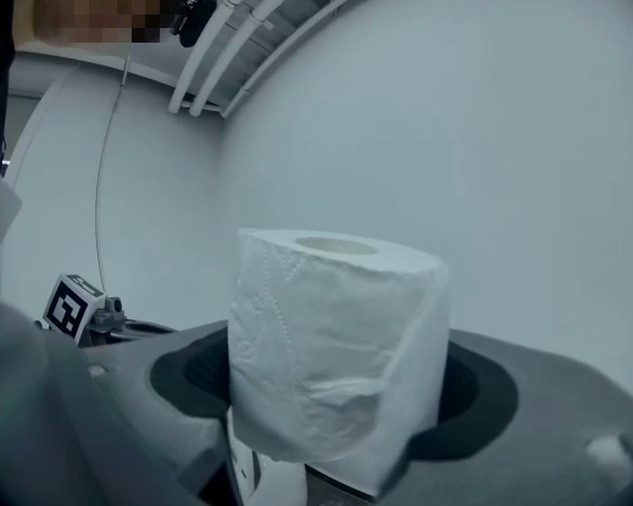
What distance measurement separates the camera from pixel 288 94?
811 millimetres

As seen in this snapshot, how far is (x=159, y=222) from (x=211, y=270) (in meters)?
0.493

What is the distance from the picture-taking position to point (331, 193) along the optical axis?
24.84 inches

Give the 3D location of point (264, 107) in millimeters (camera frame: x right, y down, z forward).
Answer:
(-346, -934, 961)

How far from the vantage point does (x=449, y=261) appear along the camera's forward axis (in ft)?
1.293

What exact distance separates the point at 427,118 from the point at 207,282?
4.827ft

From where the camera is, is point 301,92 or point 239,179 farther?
point 239,179

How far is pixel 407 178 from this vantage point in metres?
0.456

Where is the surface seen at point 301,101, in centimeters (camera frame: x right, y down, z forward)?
(-7.5, -75.0, 74.1)

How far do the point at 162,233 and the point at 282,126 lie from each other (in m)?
1.029

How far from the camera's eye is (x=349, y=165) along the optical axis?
580 mm

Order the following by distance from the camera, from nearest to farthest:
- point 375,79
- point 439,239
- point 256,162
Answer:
1. point 439,239
2. point 375,79
3. point 256,162

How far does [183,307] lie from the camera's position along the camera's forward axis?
3.434 ft

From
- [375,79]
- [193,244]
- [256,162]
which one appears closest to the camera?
[375,79]

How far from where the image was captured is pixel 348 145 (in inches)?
22.90

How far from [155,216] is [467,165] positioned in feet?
5.258

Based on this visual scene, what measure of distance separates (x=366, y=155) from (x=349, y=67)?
480mm

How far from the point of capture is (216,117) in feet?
4.364

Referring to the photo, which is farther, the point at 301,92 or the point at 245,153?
the point at 245,153

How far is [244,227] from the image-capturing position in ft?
3.281

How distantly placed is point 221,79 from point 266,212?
155.0 cm

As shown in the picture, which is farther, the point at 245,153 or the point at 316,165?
the point at 245,153

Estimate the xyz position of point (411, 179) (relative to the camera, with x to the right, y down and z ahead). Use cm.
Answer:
(26.4, -19.8, 44.9)
